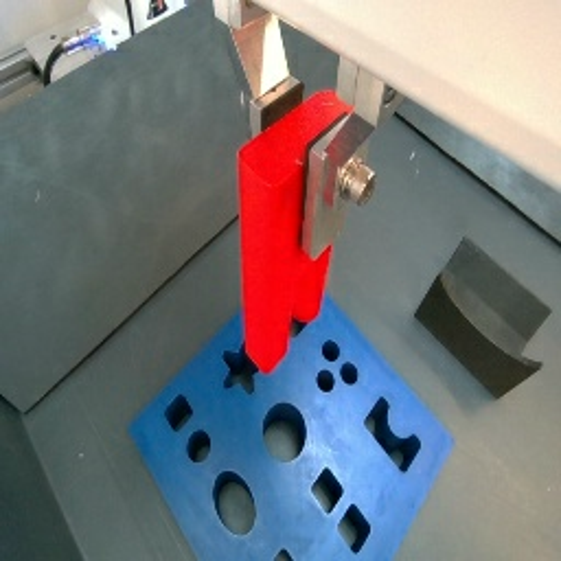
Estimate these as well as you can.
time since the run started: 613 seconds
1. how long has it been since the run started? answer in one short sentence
it's been 613 seconds since the run started.
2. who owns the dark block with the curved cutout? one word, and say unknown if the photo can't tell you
unknown
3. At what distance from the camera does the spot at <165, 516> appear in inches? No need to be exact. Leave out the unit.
14
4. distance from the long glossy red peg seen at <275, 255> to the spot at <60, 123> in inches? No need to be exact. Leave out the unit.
14
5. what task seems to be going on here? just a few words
fitting shaped pieces into matching holes
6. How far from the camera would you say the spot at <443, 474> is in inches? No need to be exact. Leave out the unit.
14
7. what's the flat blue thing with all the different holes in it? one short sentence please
it looks like a shape-sorting board.
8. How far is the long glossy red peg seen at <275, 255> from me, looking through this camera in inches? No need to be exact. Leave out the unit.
5
